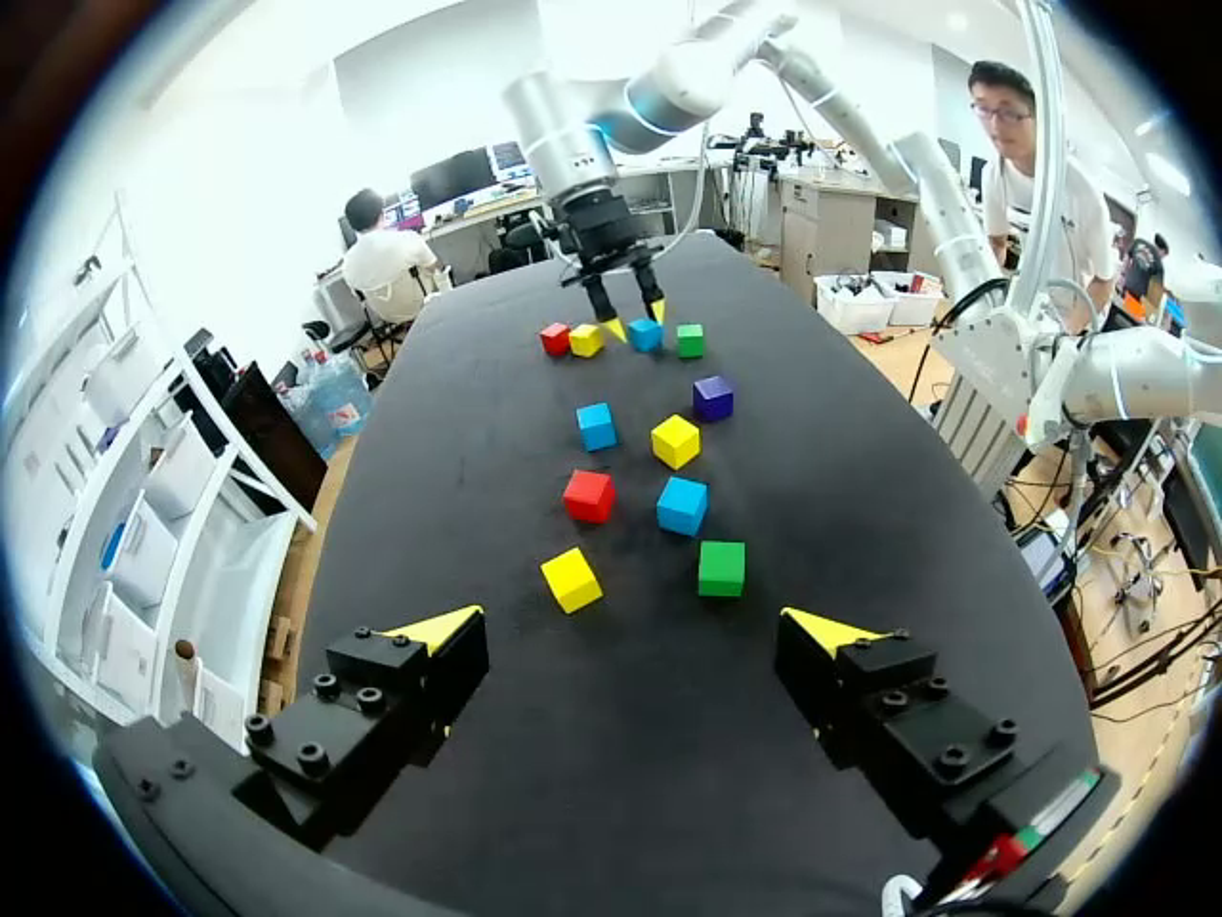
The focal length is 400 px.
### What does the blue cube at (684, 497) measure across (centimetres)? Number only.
3.6

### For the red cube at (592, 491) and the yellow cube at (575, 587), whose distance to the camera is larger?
red cube

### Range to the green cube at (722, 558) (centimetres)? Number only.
26.1

